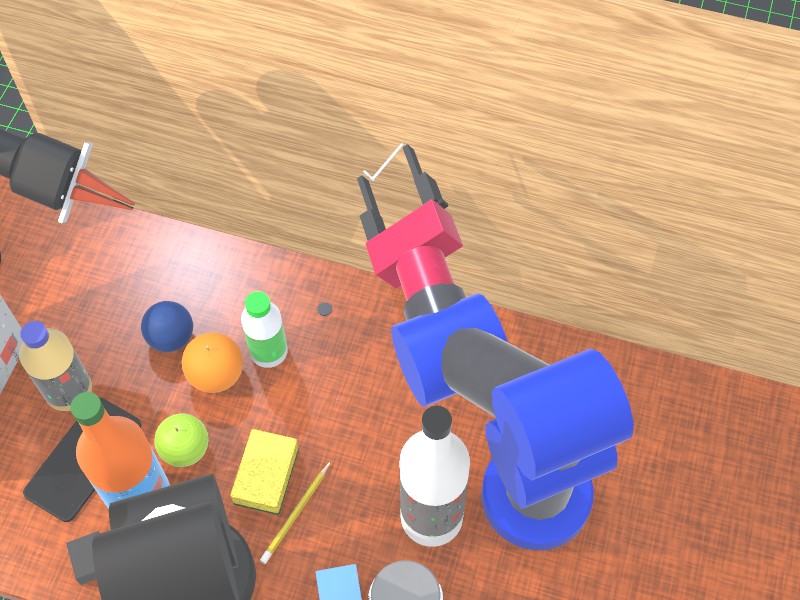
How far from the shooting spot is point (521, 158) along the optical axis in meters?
1.689

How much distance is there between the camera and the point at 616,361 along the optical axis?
60.26 inches

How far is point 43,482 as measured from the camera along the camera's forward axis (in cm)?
144.7

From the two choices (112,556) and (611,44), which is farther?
(611,44)

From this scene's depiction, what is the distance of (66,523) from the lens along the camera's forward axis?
4.693 feet

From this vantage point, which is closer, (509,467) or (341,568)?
(509,467)

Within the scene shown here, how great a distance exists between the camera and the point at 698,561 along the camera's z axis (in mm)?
1402

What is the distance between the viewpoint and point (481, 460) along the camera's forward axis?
1.466m

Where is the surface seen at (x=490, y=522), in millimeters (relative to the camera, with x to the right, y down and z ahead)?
(109, 269, 1418)

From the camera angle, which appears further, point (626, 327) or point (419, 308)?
point (626, 327)

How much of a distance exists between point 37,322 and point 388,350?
0.443m

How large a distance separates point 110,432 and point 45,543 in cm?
28.2

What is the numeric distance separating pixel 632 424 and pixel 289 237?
41.22 inches

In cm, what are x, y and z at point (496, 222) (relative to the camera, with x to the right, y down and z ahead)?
(15.2, -12.2, 185.3)

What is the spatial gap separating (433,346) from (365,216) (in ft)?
0.867

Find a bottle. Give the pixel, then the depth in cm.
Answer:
[114,452], 123.9 cm

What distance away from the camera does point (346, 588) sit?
134.2 cm

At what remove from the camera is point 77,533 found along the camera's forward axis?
142.4 cm
